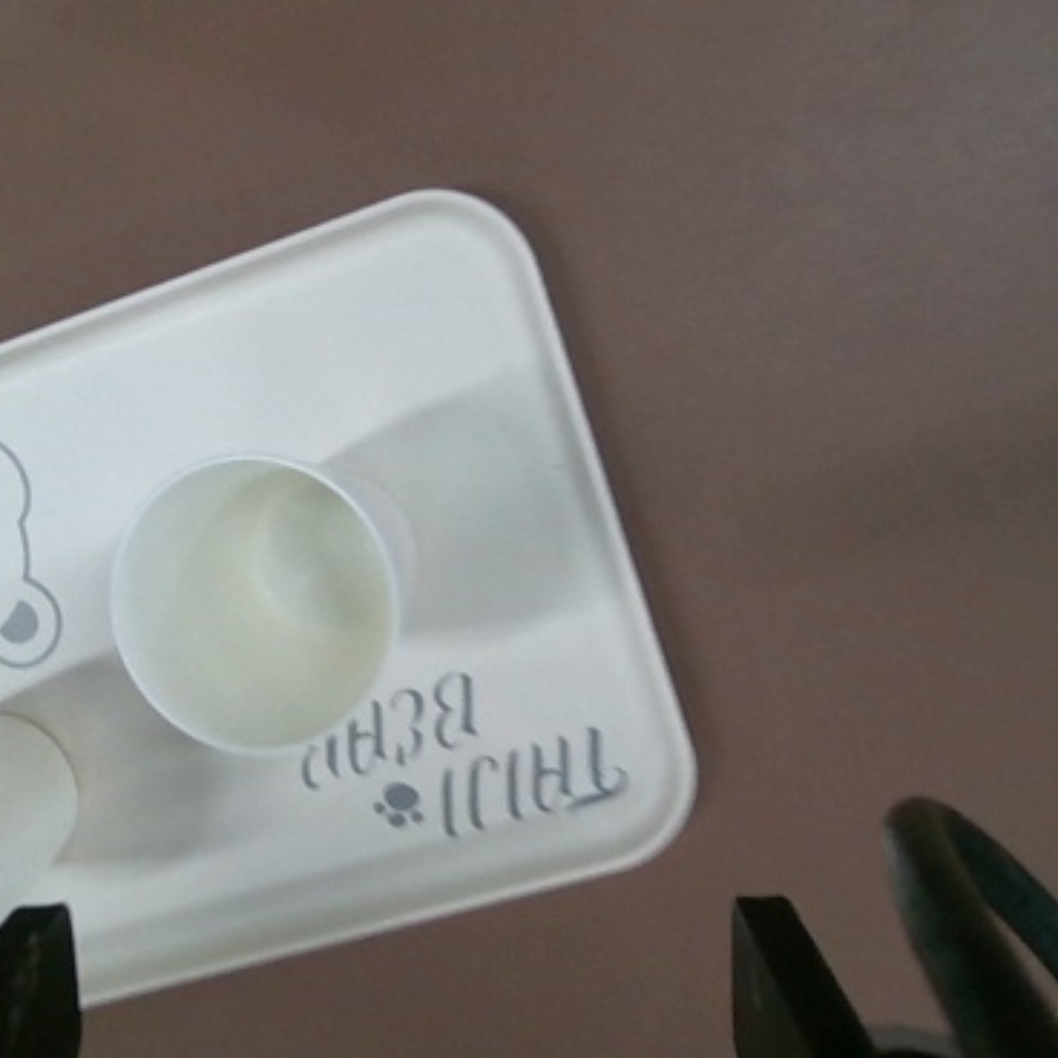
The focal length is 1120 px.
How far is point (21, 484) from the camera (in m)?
0.375
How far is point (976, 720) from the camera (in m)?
0.347
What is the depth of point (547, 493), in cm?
35.3
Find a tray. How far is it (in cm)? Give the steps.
Pixel: (383, 346)
Opposite edges: (79, 316), (290, 949)
Size in pixels = √((290 − 79)² + (949 − 316)²) = 667 px
True size ≈ 22.4 cm
Depth = focal length × true size / size in pixels = 1120 × 22.4 / 667 = 37.6 cm
